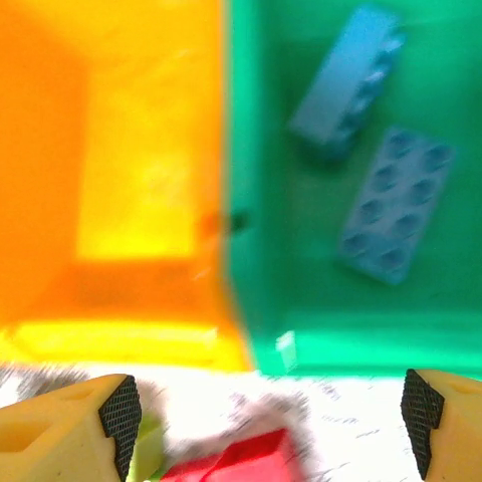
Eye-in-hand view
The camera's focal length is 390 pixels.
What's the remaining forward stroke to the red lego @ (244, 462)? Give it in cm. 3.8 centimetres.
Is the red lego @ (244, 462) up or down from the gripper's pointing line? Down.
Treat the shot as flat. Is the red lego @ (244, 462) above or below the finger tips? Below.
